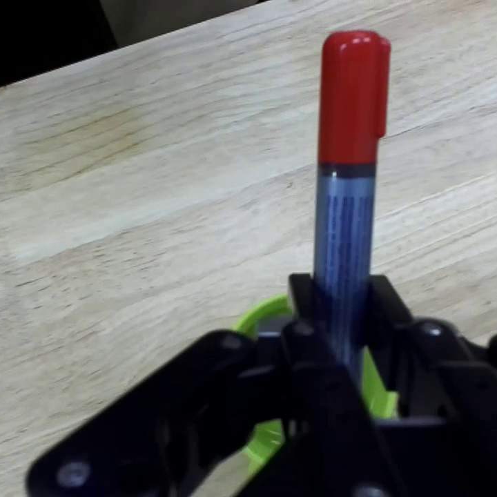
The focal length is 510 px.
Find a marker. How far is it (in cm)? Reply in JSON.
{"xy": [349, 159], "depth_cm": 14.8}
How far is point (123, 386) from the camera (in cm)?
32.9
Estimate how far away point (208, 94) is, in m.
0.377
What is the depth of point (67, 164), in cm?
36.4
